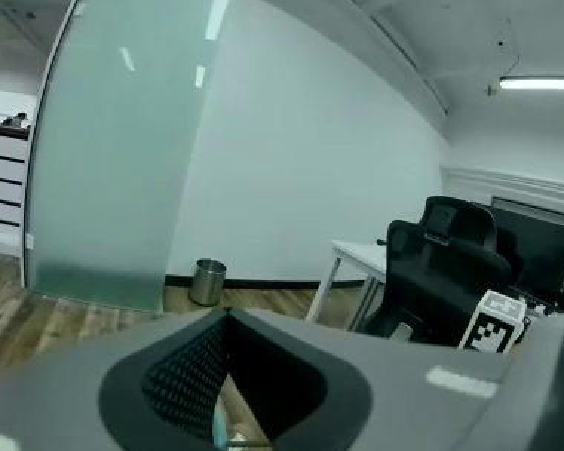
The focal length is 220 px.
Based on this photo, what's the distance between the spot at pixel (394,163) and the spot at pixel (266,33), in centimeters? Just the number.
211.5
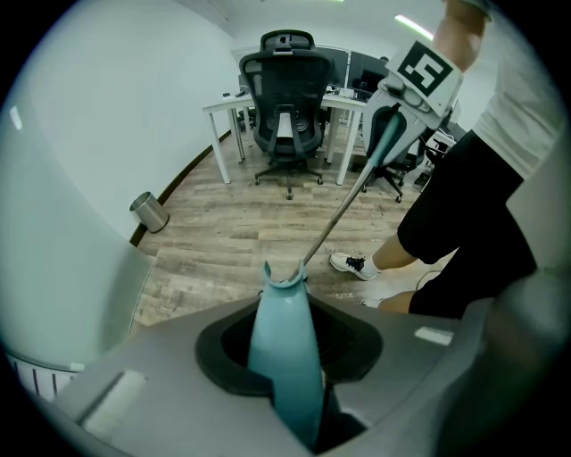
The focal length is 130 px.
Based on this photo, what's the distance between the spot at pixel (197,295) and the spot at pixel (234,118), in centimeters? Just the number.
170.6
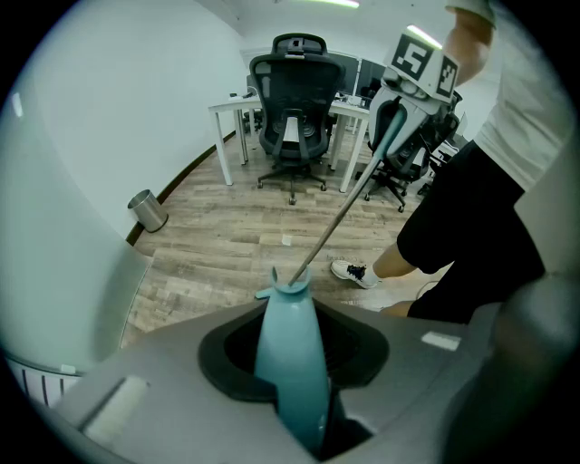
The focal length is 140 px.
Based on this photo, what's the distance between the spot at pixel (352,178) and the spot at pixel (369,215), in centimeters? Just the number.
62.9
